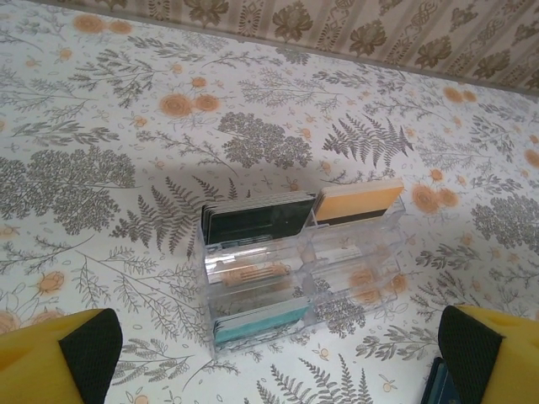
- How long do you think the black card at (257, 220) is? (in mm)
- 91 mm
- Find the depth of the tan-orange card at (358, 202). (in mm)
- 294 mm
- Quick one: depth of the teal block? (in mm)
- 283 mm
